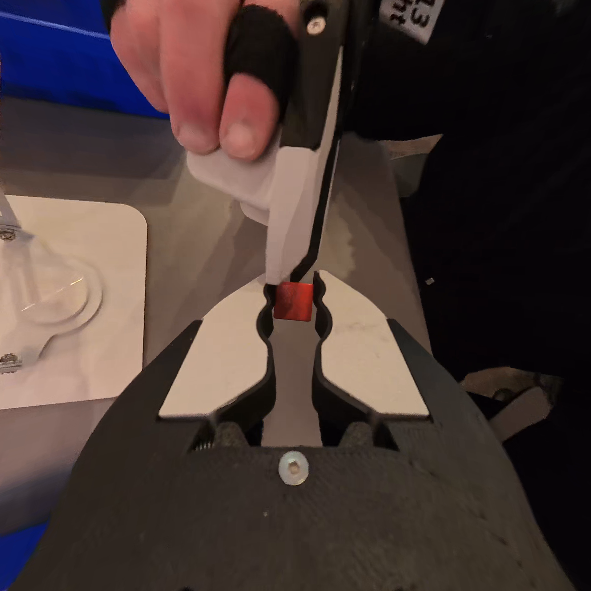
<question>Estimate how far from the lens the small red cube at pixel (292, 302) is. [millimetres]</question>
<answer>around 126 mm</answer>
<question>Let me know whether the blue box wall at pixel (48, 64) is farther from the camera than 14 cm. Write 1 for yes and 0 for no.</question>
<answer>1</answer>
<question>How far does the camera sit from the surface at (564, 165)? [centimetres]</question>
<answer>around 24 cm</answer>
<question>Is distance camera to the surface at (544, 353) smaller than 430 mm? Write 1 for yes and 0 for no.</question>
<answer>1</answer>
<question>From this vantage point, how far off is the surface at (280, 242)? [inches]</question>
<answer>around 4 in</answer>
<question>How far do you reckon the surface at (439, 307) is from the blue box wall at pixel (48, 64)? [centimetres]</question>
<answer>around 56 cm</answer>
